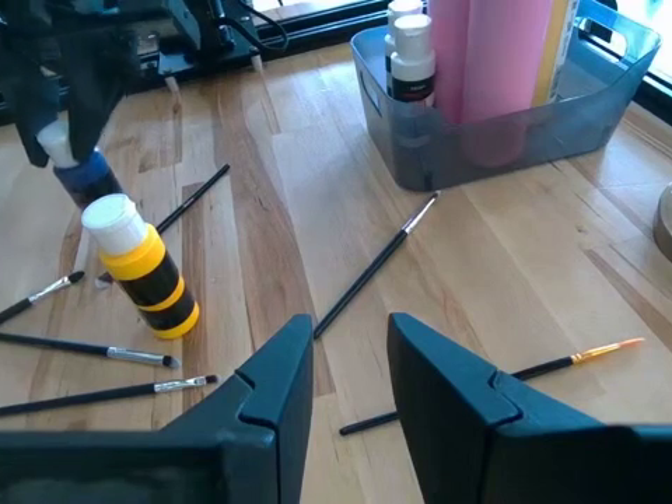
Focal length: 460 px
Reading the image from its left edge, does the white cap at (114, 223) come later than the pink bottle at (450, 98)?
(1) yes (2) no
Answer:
2
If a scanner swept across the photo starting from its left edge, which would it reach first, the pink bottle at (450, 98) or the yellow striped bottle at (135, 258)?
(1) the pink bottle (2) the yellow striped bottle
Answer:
2
